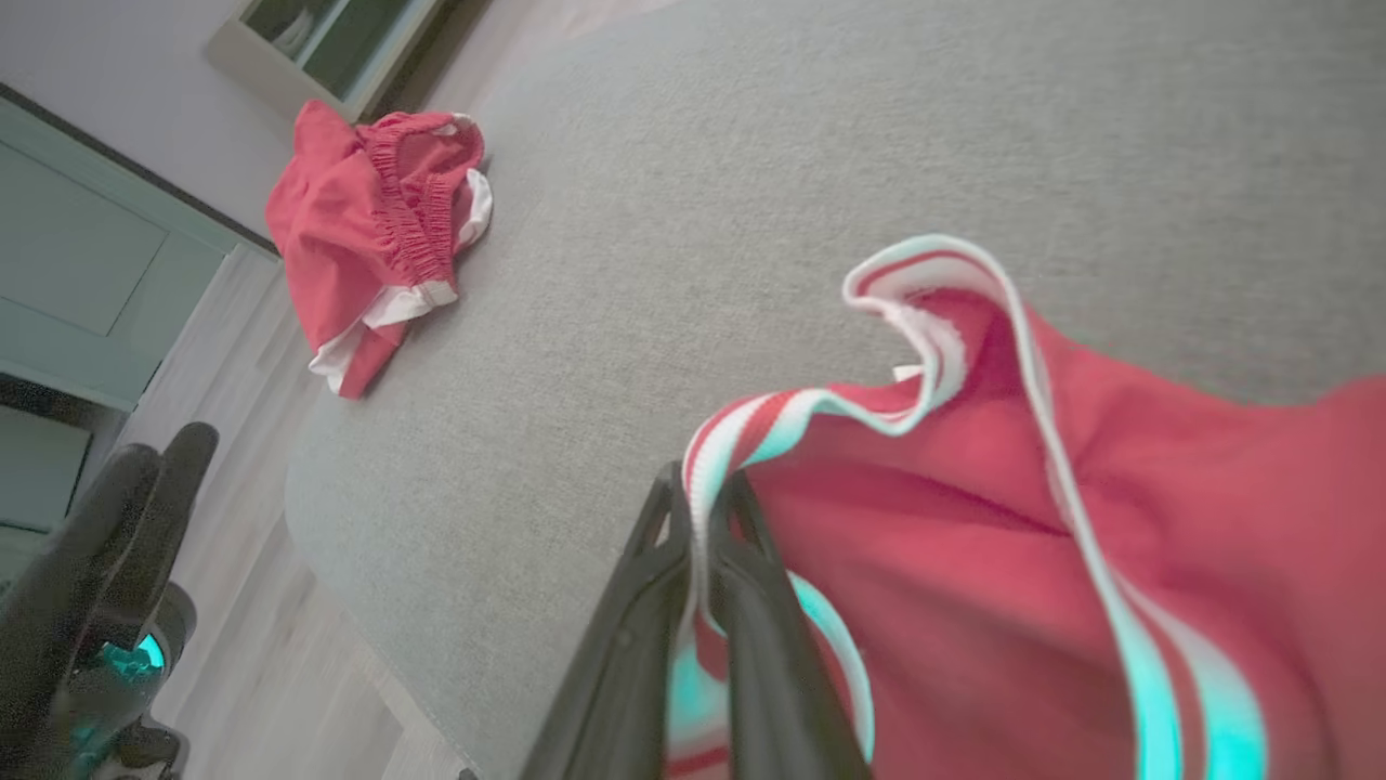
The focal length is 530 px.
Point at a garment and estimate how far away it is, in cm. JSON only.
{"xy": [377, 209], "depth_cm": 31.0}
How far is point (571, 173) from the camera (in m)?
0.328
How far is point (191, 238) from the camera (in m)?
2.059
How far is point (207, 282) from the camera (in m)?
2.149
